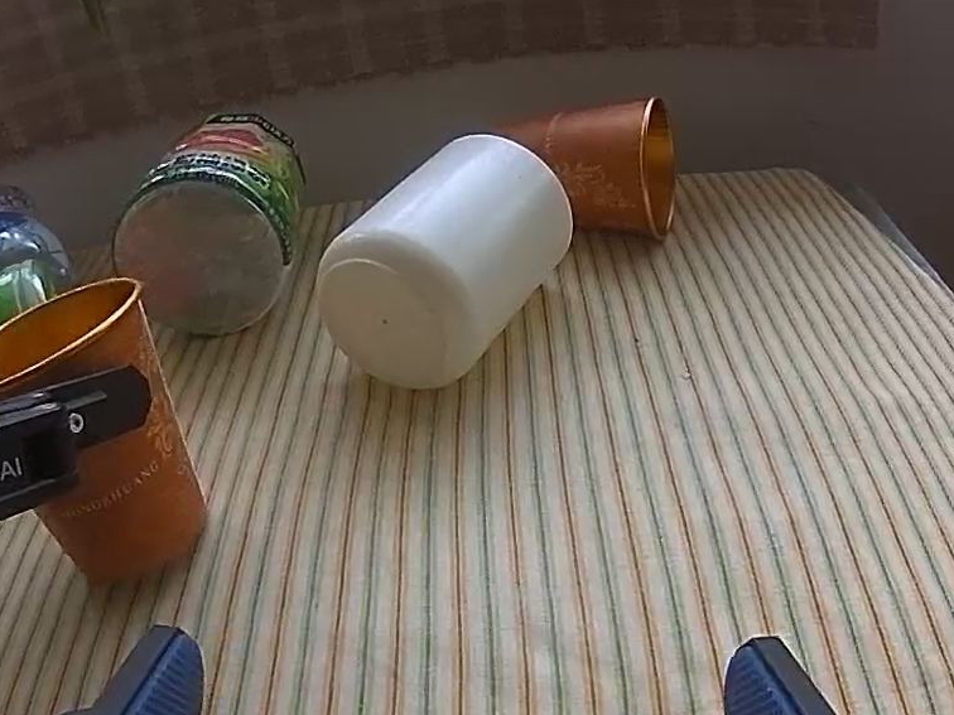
1. Given that the orange cup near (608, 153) won't move, must the white jar go left or right to reach it?
Right
2. Does the white jar have a width smaller than 5 cm? (yes/no)
No
3. Toward the orange cup, does the white jar need to move up or down in the image?
Up
